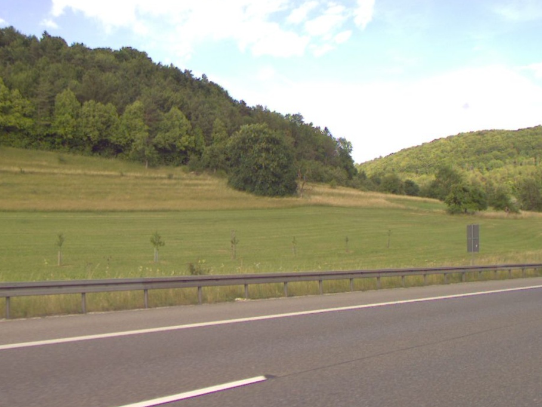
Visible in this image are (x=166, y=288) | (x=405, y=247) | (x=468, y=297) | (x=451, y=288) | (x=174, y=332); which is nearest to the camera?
(x=174, y=332)

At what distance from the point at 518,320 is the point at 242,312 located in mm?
5667

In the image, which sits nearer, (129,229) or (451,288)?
(451,288)

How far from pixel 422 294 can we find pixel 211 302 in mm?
7305

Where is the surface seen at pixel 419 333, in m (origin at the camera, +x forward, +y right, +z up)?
(10.95, 2.53, -2.20)

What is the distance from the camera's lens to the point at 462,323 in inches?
496

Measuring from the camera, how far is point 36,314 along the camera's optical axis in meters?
12.3

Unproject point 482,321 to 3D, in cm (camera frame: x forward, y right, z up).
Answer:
(1274, 411, -229)

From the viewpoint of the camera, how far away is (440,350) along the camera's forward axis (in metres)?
9.11

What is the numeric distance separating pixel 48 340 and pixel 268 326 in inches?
168

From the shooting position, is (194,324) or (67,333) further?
(194,324)

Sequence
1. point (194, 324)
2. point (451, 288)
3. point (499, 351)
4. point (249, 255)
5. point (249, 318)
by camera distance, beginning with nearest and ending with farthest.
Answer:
1. point (499, 351)
2. point (194, 324)
3. point (249, 318)
4. point (451, 288)
5. point (249, 255)

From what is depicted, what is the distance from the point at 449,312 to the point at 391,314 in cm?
158

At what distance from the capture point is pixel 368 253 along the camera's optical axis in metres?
75.2

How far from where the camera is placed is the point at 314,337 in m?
10.1

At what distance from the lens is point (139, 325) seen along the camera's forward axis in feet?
35.5

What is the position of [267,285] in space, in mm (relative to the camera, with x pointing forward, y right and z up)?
(21255, -143, -2781)

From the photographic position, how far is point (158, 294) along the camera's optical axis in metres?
16.5

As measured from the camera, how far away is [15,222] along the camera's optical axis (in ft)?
231

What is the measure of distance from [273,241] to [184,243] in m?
14.8

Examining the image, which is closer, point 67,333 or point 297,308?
point 67,333

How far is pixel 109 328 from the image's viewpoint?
1030 cm

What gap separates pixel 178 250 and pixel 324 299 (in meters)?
45.4
